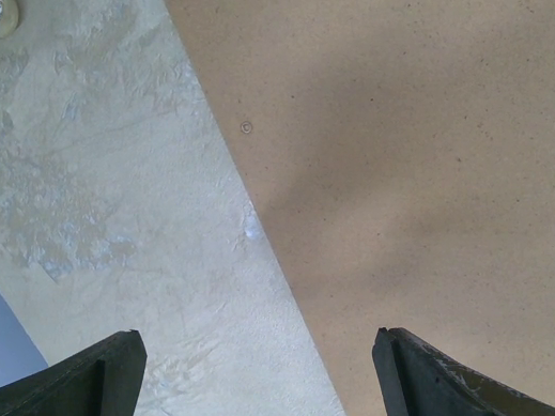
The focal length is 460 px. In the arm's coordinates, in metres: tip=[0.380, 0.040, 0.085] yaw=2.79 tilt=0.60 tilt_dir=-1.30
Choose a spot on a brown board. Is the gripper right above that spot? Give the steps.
Brown board: pixel (481, 143)
Where the gripper would land: (324, 268)
Error right in the picture ≈ 0.058 m
Error up in the picture ≈ 0.057 m
Picture right, in the arm's axes = (cos(yaw), sin(yaw)) = (cos(2.79), sin(2.79)) = (-0.939, 0.344)
Picture up, in the arm's axes = (-sin(yaw), cos(yaw)) = (-0.344, -0.939)
Move = error right × picture right + error up × picture up = 0.058 × (-0.939, 0.344) + 0.057 × (-0.344, -0.939) = (-0.074, -0.034) m
New position = tip + move = (0.380, 0.040) + (-0.074, -0.034) = (0.306, 0.006) m
Distance to move = √((-0.074)² + (-0.034)²) = 0.081 m
Lined up (within 0.02 m)? 0.081 ≥ 0.02, so no
